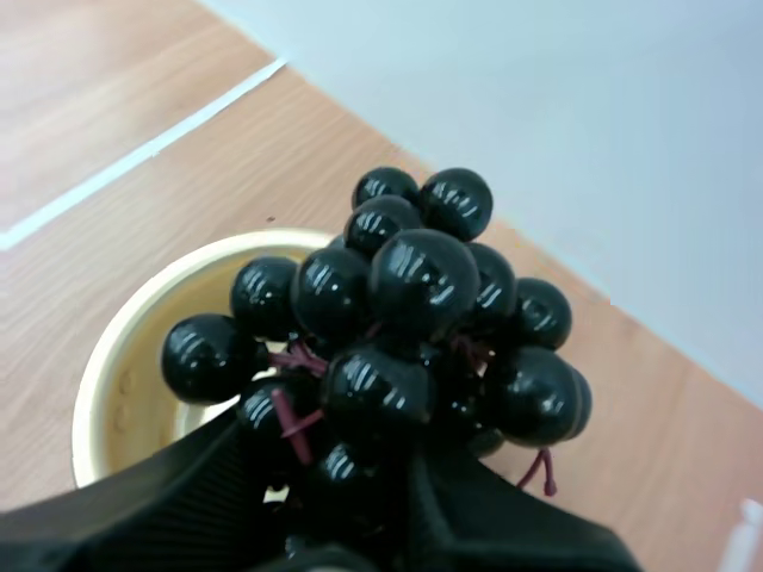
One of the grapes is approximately 2.3 cm in width.
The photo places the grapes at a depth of 9.2 cm.
